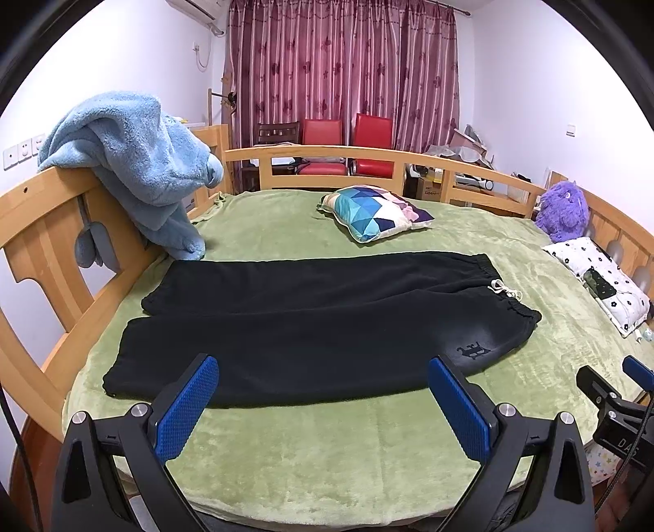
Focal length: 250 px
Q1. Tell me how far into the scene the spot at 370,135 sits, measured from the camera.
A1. 196.8 cm

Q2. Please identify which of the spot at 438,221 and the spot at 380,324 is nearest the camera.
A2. the spot at 380,324

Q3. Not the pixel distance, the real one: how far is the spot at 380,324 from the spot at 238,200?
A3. 94.5 cm

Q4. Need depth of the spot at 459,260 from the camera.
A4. 66.9 cm

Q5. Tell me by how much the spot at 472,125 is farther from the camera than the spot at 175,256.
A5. 130.4 cm

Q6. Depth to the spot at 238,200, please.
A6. 110.1 cm

